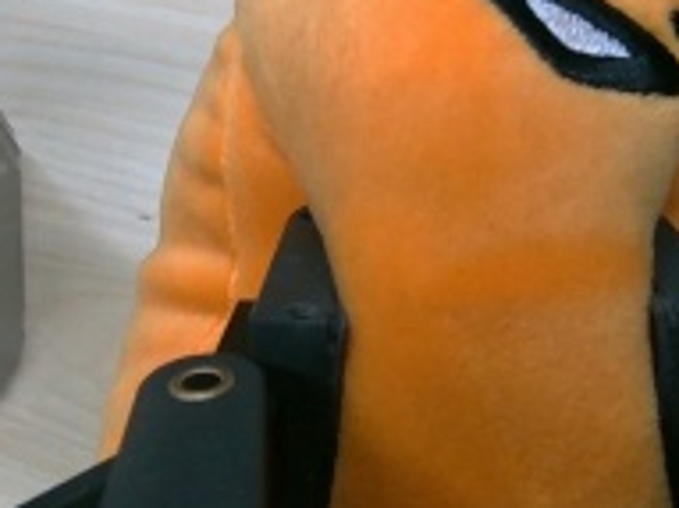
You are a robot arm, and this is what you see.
The plush near (506, 207) sits 7.2 cm from the camera.
Of the two, the point at (527, 278) and the point at (12, 225), the one nearest the camera is the point at (527, 278).
Between the point at (645, 129) and the plush near (506, 207), the distance is 1.7 cm.
Between the point at (527, 278) and the point at (12, 225), the distance is 24.5 cm.
The point at (645, 129) sits 7.3 cm from the camera.
The camera depth at the point at (307, 147) is 8.1 cm.
From the point at (471, 19) to the point at (520, 236) it is 2.1 cm.
